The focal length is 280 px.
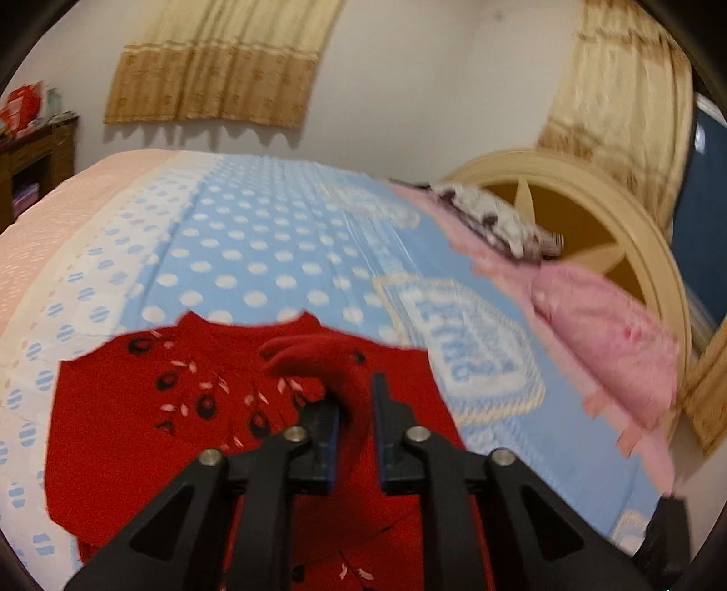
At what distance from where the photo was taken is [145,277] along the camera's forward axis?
312mm

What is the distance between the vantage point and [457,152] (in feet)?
5.072

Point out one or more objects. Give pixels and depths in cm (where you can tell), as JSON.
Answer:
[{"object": "cream headboard", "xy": [636, 237]}, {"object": "sleeve", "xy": [317, 358], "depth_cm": 9.2}, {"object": "wooden desk", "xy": [32, 159]}]

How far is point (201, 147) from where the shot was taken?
1.478 metres

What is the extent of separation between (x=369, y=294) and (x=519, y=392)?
0.289 m

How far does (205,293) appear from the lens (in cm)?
33.3

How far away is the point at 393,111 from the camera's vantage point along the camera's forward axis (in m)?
1.678

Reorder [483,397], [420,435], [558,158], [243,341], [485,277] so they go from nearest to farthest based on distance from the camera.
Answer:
1. [420,435]
2. [243,341]
3. [483,397]
4. [485,277]
5. [558,158]

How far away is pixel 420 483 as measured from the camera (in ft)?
0.202

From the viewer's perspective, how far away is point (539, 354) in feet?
1.562

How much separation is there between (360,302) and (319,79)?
186.0cm

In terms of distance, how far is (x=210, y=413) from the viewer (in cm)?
21.8

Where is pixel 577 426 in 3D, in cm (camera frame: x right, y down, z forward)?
(37.1, 19.4, 32.6)

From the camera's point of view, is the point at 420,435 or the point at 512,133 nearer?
the point at 420,435

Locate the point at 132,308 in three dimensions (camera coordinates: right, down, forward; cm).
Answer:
(-27.8, -0.2, 26.7)

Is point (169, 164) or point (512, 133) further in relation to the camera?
point (512, 133)

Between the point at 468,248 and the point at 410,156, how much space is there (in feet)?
5.146

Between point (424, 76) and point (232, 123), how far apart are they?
1.440 m
